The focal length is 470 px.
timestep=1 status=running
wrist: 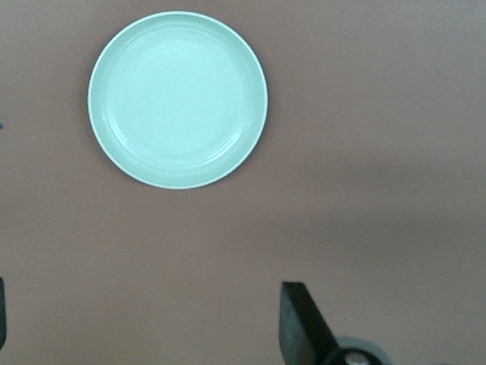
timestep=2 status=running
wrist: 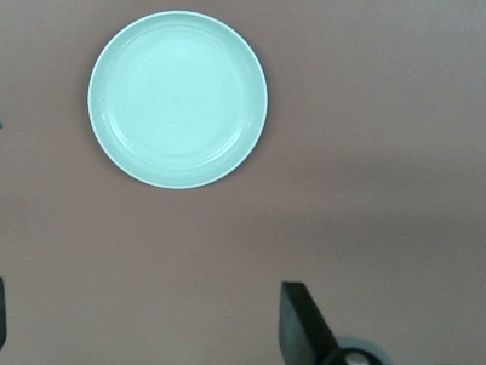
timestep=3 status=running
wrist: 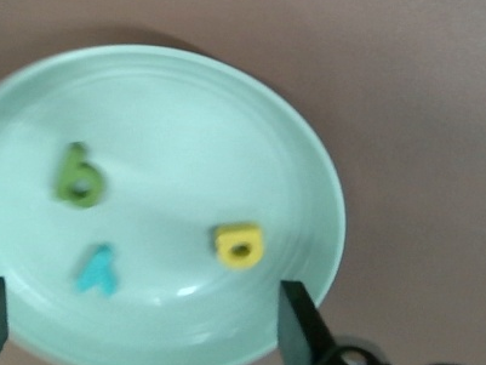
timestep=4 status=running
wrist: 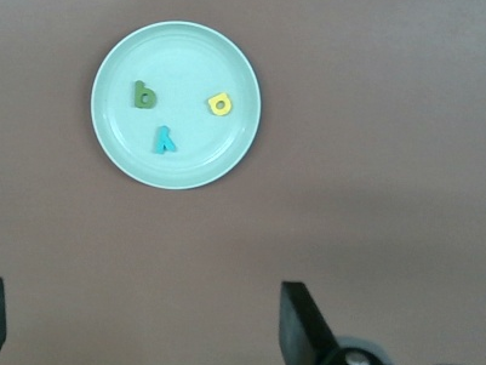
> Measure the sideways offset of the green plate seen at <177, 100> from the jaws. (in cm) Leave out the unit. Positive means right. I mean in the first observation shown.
1.4
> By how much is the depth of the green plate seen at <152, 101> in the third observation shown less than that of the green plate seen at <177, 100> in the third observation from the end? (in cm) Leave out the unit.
31.5
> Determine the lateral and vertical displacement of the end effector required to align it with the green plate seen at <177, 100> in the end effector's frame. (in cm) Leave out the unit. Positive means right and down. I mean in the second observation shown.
(1.4, -4.0)
